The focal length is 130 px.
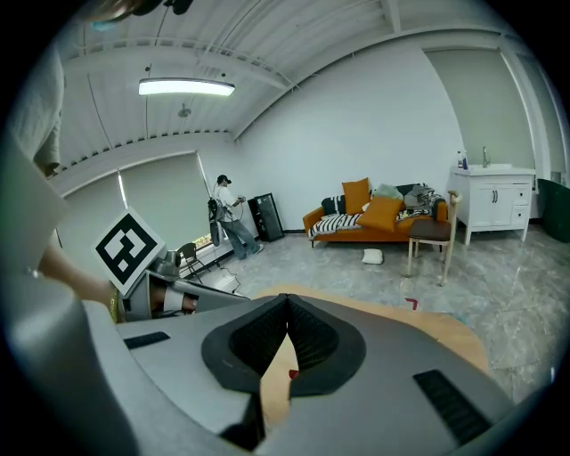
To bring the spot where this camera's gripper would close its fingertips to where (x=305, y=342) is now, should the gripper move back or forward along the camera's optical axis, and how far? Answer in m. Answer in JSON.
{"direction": "back", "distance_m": 0.027}

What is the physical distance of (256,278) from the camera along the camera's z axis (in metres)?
1.763

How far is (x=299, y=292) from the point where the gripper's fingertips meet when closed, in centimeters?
60.2

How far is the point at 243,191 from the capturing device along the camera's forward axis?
3.195 m

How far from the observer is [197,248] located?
256.3cm

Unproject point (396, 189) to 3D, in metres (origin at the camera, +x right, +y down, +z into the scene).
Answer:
(1.414, -0.526, 1.434)

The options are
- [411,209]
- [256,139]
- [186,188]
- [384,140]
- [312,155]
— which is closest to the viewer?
[411,209]

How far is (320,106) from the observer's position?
1641 mm

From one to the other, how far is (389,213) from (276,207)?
230.8cm

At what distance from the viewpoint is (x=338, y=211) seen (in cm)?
208.3

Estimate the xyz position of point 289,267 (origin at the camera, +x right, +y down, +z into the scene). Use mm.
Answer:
(20, 516, 1772)

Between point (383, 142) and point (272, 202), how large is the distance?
7.452 feet

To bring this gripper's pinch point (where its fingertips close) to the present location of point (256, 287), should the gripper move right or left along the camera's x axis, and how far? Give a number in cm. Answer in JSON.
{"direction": "left", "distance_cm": 38.1}

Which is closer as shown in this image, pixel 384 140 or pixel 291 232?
pixel 384 140

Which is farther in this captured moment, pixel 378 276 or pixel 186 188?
pixel 186 188

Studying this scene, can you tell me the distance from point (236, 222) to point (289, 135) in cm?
188.1

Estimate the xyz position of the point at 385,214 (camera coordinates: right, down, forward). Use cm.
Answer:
(100.6, -15.9, 121.5)

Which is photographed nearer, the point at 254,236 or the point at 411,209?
the point at 411,209

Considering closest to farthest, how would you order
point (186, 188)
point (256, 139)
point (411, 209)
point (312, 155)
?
point (411, 209)
point (312, 155)
point (186, 188)
point (256, 139)

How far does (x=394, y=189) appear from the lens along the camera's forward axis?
4.675 ft

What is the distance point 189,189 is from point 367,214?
3.272 meters

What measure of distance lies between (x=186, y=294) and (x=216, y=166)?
3.430m

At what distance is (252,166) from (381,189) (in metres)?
2.782

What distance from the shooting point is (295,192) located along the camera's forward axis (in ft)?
8.508

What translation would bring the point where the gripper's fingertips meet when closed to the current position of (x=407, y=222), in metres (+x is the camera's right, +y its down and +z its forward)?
(1.209, -0.127, 0.986)

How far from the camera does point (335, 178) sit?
201.2 cm

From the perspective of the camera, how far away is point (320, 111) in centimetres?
168.4
